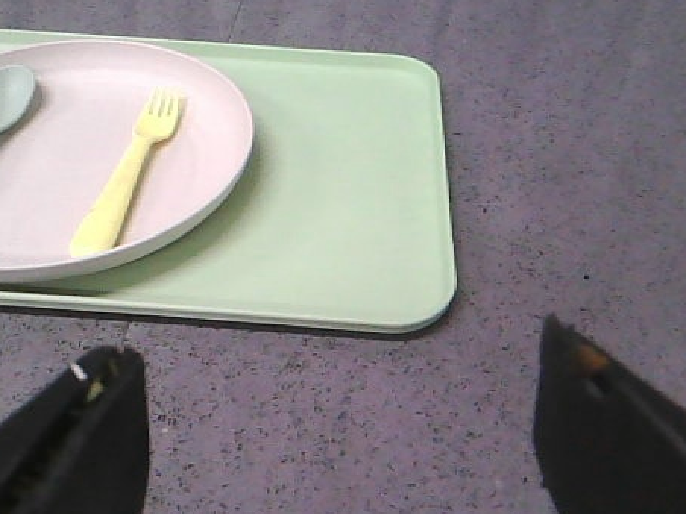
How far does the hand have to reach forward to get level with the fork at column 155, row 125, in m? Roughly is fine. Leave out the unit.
0.38
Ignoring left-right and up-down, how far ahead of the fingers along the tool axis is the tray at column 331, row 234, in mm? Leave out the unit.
289
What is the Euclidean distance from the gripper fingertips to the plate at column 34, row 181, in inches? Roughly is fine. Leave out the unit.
15
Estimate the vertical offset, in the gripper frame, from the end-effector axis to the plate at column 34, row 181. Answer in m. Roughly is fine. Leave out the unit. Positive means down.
0.08
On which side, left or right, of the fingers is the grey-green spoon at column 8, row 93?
left
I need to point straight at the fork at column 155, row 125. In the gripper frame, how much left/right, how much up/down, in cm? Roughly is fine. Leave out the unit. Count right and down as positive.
[-12, 6]
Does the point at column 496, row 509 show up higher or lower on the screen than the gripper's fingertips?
lower
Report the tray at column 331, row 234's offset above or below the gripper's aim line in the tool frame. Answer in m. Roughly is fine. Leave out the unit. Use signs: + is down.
0.10
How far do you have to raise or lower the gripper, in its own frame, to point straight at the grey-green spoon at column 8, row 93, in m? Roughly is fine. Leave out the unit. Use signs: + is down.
0.04
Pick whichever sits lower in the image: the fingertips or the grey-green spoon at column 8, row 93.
the fingertips
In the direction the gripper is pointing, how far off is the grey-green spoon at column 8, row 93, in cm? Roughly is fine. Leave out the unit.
39
